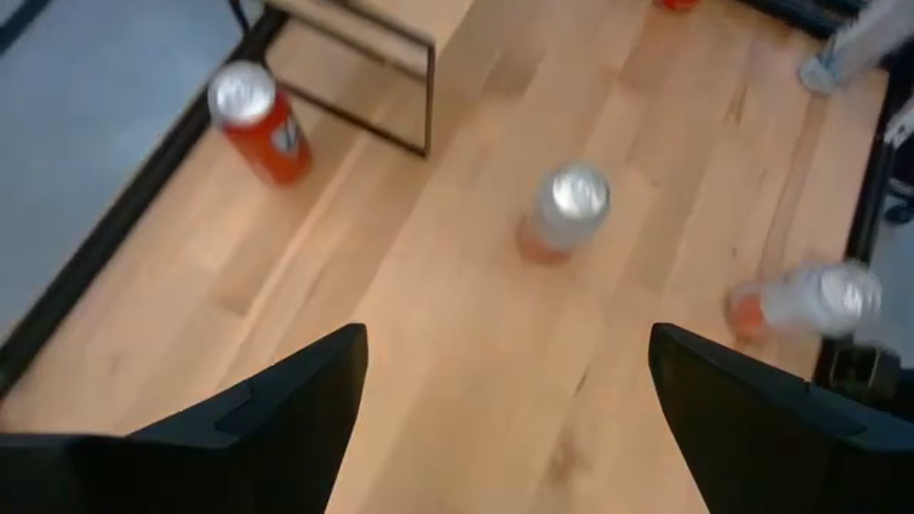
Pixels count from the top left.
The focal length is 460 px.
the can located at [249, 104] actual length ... 12.4 cm
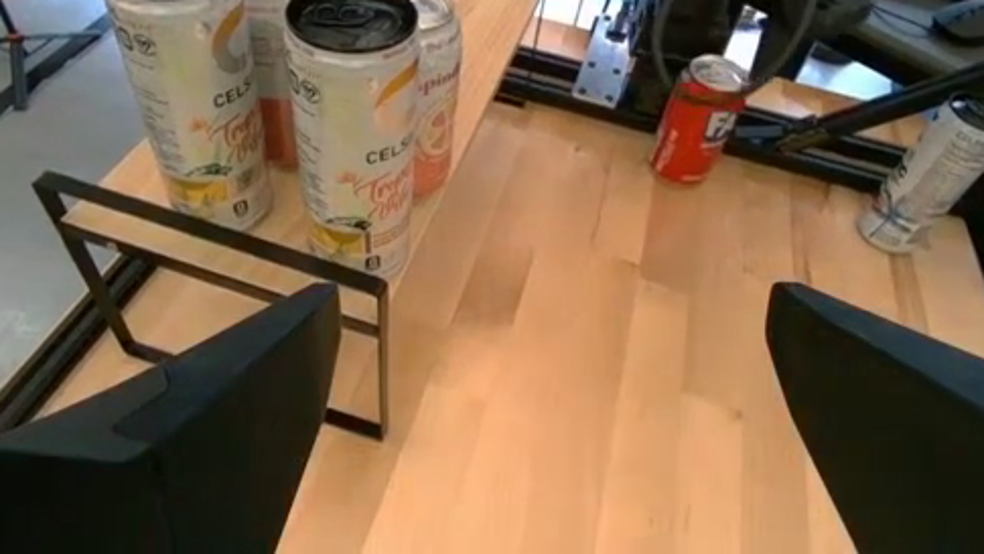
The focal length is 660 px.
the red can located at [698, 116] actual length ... 12.5 cm
